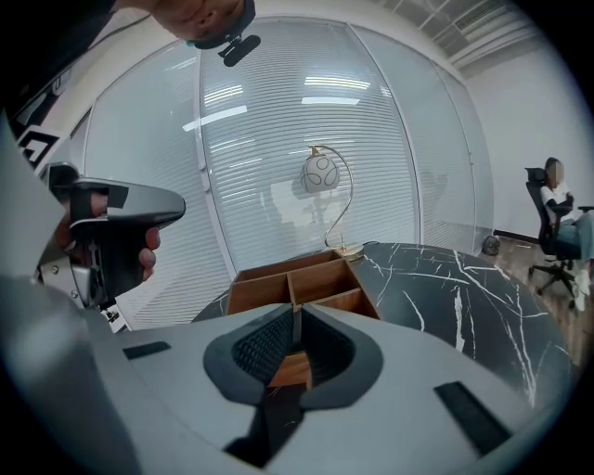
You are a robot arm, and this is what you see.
distance from camera to the spot at pixel x=414, y=220	69.3cm
distance from camera to the spot at pixel x=309, y=119	52.9cm
distance from camera to the spot at pixel x=191, y=198	52.1cm
distance from camera to the spot at pixel x=247, y=187	55.3cm
distance from camera to the spot at pixel x=335, y=245	64.5cm
distance from camera to the spot at pixel x=368, y=181	61.5cm
the spot at pixel x=291, y=185 z distance from camera	57.5cm
3D dist the spot at pixel x=309, y=119 to the spot at pixel x=191, y=198	63.4cm
